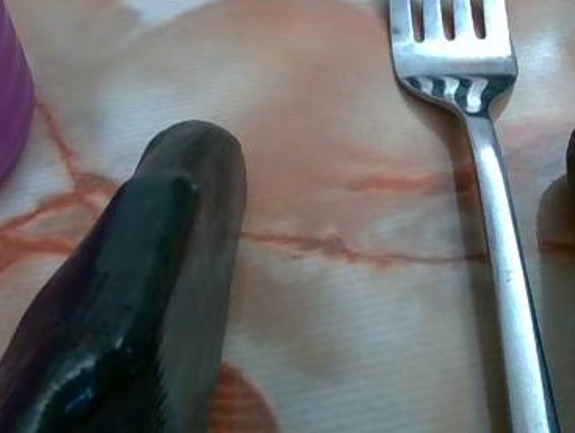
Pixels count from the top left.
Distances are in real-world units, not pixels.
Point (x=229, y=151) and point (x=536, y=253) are 0.051 meters apart.
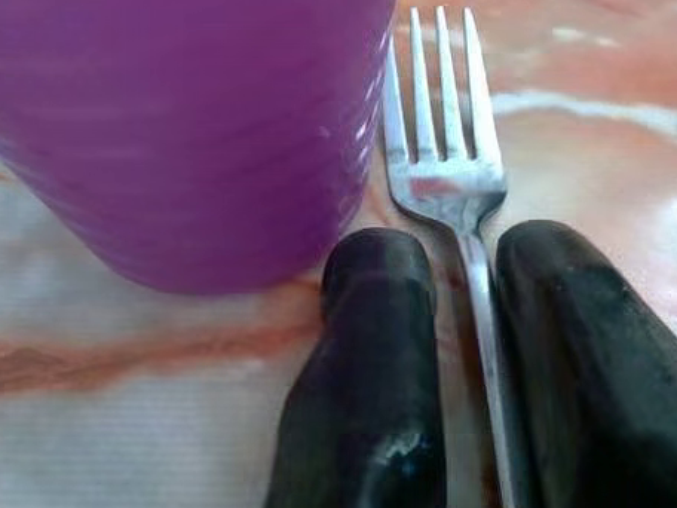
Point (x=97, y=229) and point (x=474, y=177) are 0.068 meters apart.
